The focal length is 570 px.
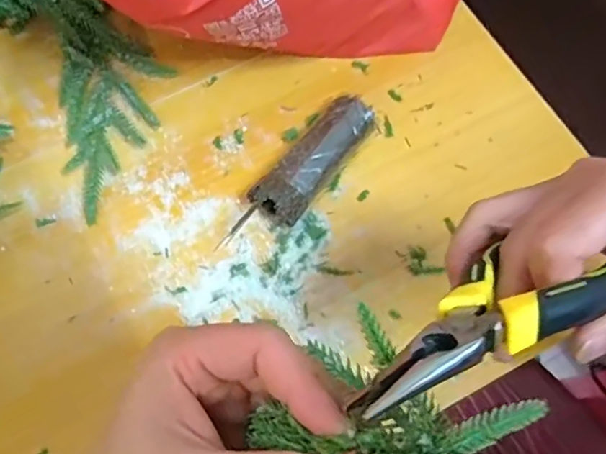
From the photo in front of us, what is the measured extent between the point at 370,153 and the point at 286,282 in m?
0.122

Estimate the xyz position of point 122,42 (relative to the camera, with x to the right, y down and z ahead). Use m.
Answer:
(-0.146, -0.147, 0.450)

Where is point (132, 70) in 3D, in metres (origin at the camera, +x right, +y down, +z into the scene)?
(-0.138, -0.126, 0.451)

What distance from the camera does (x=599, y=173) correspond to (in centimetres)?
23.4

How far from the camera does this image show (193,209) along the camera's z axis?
1.349 ft

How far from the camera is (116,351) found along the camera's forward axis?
1.205 ft

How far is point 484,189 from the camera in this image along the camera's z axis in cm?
43.9

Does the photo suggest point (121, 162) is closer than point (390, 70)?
Yes

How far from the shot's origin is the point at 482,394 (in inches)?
17.34

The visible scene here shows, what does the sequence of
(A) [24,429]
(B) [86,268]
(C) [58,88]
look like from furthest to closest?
(C) [58,88] → (B) [86,268] → (A) [24,429]

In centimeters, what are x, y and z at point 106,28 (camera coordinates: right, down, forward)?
(-15.7, -15.7, 44.3)

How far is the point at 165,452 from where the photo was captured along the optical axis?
0.597 ft

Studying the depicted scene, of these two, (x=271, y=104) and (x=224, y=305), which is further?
(x=271, y=104)

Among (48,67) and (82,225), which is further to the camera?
(48,67)

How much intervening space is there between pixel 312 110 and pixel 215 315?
0.178 metres

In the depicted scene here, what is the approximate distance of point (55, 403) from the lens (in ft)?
1.161

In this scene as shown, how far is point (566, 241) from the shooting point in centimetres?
22.1

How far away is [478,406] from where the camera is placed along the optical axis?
438 mm

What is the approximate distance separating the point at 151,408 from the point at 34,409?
0.217 meters

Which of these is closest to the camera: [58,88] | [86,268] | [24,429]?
[24,429]

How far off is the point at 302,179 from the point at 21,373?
0.752 ft

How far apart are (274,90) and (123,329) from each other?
8.46 inches

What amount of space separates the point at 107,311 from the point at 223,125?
16.7cm
